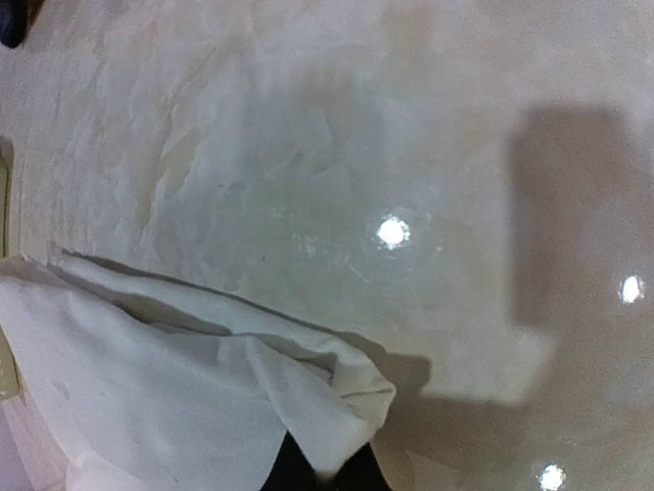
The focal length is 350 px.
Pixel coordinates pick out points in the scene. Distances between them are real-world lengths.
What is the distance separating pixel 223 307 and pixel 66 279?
0.111 m

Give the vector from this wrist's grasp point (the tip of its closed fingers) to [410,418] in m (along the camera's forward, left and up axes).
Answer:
(-0.003, -0.024, 0.001)

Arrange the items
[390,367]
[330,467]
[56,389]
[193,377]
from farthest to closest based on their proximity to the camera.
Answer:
[56,389] > [193,377] > [390,367] > [330,467]

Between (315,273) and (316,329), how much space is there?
0.66 inches

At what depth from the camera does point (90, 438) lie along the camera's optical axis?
0.154m

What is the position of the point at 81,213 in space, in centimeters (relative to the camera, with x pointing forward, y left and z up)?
(15.6, 13.2, 1.5)

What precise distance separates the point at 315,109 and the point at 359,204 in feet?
0.100

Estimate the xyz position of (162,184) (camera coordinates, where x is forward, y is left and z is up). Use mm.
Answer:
(124, 63, 22)

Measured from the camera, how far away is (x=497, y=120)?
0.247 feet

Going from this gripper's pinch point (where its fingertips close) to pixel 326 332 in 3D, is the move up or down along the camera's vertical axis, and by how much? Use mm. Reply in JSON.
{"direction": "up", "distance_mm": 26}

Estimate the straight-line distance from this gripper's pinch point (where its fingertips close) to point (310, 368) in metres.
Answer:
0.016

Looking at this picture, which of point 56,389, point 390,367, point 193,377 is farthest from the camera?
point 56,389

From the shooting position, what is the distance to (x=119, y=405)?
0.137 metres

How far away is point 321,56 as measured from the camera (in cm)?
9.4

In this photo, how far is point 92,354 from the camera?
0.138 m

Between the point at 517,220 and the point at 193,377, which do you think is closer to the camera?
the point at 517,220

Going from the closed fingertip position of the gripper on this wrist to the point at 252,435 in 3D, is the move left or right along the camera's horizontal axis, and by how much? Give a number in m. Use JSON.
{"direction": "left", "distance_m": 0.024}

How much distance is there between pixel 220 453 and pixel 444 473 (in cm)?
8.2

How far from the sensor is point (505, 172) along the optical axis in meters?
0.076

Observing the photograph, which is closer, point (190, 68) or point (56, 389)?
point (190, 68)

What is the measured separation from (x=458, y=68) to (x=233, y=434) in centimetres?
13.5

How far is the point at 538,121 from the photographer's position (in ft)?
0.233

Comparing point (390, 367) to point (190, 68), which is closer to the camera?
point (390, 367)

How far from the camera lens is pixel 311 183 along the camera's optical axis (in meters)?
0.098

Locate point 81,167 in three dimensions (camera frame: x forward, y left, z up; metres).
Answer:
(0.155, 0.132, 0.040)

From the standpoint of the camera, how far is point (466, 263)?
0.081 metres

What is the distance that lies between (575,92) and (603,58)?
1.4 cm
